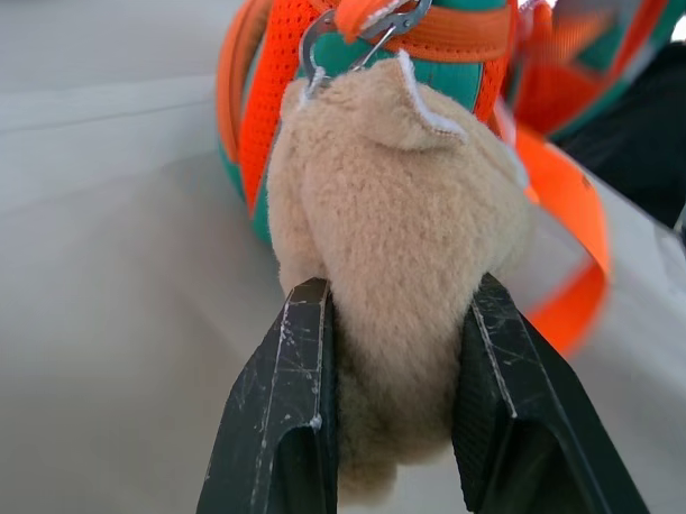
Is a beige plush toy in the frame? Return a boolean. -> True
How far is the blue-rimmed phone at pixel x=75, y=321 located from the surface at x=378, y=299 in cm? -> I can't find the blue-rimmed phone in this picture.
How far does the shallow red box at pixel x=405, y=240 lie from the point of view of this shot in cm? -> I don't see a shallow red box.
